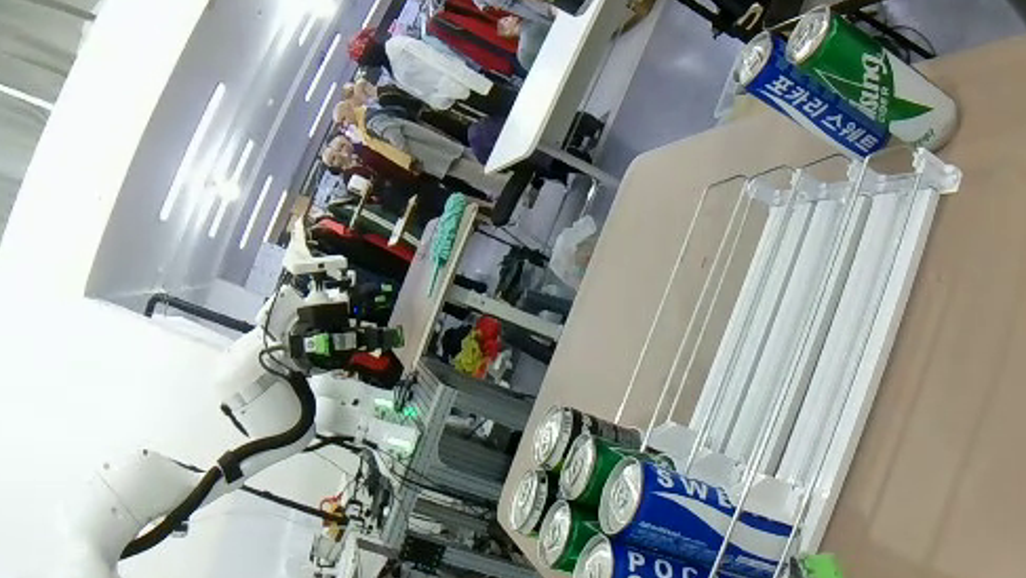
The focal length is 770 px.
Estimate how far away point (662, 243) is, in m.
0.93
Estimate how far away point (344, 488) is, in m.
3.06
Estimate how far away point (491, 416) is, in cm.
271.4
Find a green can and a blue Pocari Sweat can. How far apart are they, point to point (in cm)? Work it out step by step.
Green can: at (567, 528), depth ~ 53.8 cm
Blue Pocari Sweat can: at (767, 74), depth ~ 54.8 cm
Difference in the image plane ~ 37.2 cm
Depth difference = 54.8 - 53.8 = 1.0 cm
Total distance = sqrt(difference in the image plane**2 + depth difference**2) = sqrt(37.2**2 + 1.0**2) = 37.2 cm
